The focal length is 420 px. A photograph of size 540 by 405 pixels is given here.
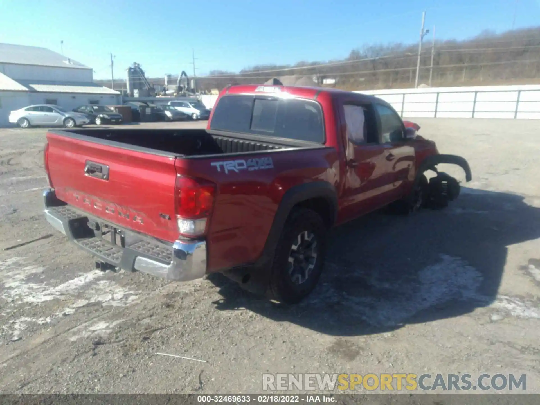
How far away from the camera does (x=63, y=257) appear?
4902mm

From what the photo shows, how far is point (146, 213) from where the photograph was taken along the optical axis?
10.4 feet

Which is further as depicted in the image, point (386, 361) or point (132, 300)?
point (132, 300)

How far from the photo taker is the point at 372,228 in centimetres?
639

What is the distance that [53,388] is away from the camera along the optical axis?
9.21 feet

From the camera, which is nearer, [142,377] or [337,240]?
[142,377]

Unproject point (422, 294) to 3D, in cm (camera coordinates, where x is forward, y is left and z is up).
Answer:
(430, -155, -93)

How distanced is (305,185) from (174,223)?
4.31 ft

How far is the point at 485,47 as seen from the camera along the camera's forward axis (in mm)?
71562

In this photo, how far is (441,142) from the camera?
17.7 m

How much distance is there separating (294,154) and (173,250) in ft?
4.65

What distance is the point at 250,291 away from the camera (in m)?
3.80

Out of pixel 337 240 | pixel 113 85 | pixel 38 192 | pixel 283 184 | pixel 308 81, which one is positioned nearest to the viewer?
pixel 283 184

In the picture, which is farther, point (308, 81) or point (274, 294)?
point (308, 81)

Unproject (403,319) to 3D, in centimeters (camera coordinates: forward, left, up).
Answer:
(382, -120, -106)

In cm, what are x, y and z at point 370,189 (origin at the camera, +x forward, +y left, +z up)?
(522, -124, 16)

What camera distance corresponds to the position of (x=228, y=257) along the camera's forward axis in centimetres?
322

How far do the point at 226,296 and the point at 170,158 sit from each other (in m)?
1.79

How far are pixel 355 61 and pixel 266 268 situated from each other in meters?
65.3

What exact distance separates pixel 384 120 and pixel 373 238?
5.34 feet

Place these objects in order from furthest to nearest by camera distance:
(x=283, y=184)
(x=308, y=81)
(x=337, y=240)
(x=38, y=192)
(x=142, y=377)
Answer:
(x=308, y=81), (x=38, y=192), (x=337, y=240), (x=283, y=184), (x=142, y=377)

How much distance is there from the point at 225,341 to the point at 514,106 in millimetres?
37090

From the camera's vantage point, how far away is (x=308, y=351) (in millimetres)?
3305
